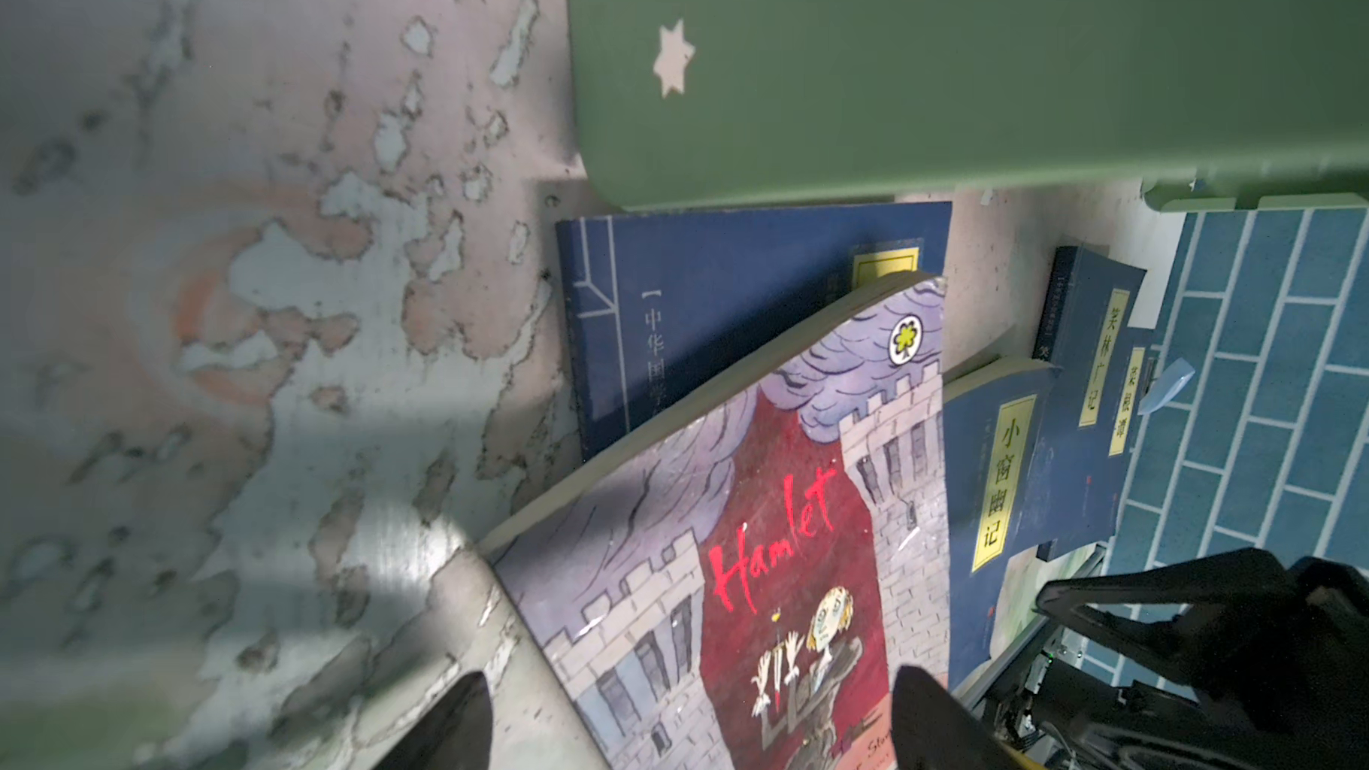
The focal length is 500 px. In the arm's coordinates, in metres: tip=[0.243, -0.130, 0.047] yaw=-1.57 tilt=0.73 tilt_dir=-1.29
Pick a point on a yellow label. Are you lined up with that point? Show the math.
Yellow label: pixel (1012, 427)
Spot straight below the gripper: (625, 635)
Offset right in the image ≈ 0.237 m
Offset up in the image ≈ -0.010 m (as if seen from straight overhead; perspective puts the point's pixel above the landing spot)
Image right, in the arm's axes = (cos(yaw), sin(yaw)) = (cos(-1.57), sin(-1.57)) = (0.001, -1.000)
Image up, in the arm's axes = (-sin(yaw), cos(yaw)) = (1.000, 0.001)
Move = offset right × image right + offset up × image up = 0.237 × (0.001, -1.000) + (-0.010) × (1.000, 0.001) = (-0.010, -0.237) m
Target = tip + move = (0.243, -0.130) + (-0.010, -0.237) = (0.233, -0.367) m
Distance to move = √((-0.010)² + (-0.237)²) = 0.237 m
Lined up (within 0.02 m)? 0.237 ≥ 0.02, so no
